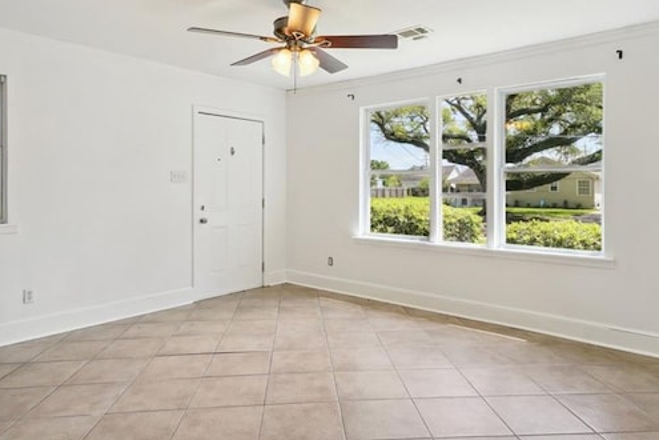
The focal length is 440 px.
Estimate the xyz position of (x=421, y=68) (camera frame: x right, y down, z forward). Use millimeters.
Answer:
(963, -1583, 4521)

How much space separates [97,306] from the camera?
422 cm

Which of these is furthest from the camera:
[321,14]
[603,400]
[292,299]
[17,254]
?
[292,299]

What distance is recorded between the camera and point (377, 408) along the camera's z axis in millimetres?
2541

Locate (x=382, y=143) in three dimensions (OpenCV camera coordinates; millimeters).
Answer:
(626, -897, 5089)

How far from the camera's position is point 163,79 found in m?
4.57

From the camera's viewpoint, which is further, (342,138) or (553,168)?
(342,138)

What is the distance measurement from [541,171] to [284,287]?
3289mm

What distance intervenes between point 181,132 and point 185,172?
0.43m

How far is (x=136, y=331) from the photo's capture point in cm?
399

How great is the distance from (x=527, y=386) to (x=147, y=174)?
12.7 ft

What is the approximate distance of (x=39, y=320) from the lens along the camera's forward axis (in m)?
3.87

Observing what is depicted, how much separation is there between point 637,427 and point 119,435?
8.83 ft

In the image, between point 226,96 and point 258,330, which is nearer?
point 258,330

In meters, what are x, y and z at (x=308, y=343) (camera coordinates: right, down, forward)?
(-0.17, 1.00, 3.63)

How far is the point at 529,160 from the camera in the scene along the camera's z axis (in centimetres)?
398

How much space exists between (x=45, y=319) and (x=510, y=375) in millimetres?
3783

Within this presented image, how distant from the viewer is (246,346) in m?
3.59

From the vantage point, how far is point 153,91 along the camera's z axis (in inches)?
178

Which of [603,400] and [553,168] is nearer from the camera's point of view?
[603,400]

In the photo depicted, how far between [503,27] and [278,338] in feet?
10.2

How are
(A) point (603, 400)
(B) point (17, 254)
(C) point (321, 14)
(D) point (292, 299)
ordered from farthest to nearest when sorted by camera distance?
(D) point (292, 299), (B) point (17, 254), (C) point (321, 14), (A) point (603, 400)

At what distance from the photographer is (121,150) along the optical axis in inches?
170
